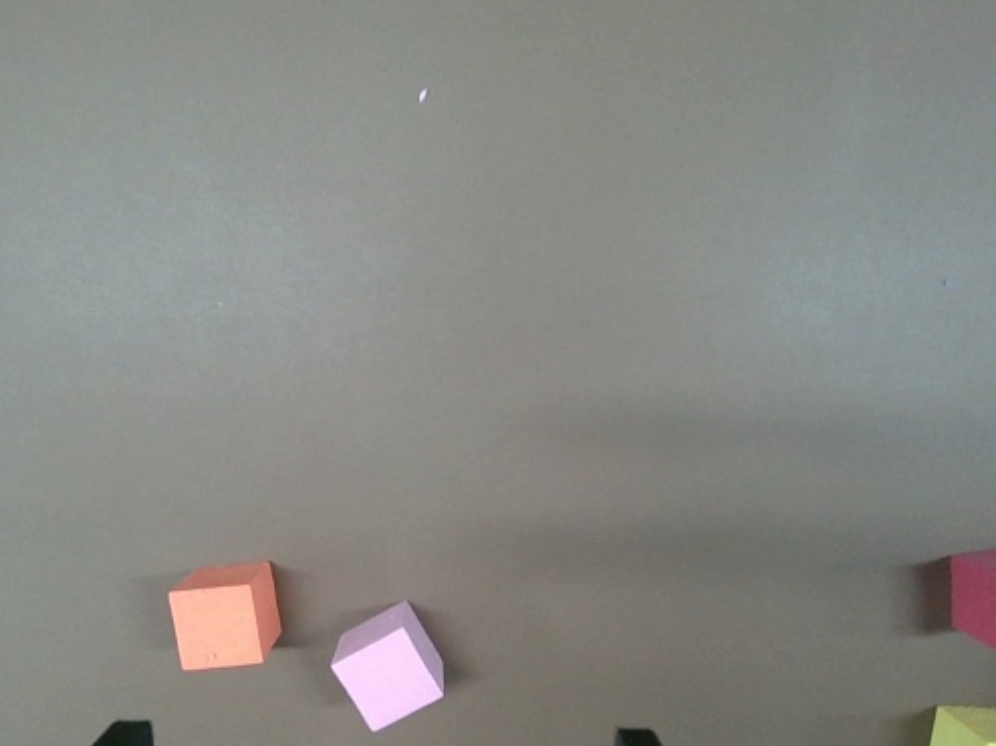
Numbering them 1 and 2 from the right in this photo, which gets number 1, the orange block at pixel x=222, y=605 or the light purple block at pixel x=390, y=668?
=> the light purple block
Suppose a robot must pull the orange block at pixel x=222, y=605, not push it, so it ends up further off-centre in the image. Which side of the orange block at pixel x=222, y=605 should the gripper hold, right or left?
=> left
